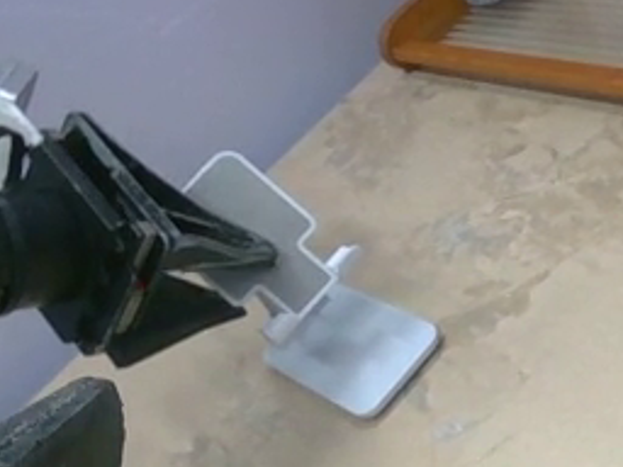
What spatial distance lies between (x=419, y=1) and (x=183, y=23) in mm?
175

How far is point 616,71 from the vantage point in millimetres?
632

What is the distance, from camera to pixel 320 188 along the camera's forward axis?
75.8cm

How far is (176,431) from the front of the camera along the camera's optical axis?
0.643 m

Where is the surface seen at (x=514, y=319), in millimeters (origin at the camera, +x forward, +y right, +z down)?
(557, 110, 46)

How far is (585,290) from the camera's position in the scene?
54.4 cm

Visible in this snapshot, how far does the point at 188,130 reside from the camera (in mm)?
796

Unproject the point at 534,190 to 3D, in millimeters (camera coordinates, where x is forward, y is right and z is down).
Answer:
(628, 135, -25)

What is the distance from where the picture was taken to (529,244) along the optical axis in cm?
59.4

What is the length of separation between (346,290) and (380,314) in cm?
4.2

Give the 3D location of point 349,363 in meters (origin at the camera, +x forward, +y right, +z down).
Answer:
(0.592, 0.023, 0.073)

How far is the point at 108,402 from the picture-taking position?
14.7 centimetres

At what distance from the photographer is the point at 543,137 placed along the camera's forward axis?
26.07 inches

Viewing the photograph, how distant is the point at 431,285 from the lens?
2.018ft
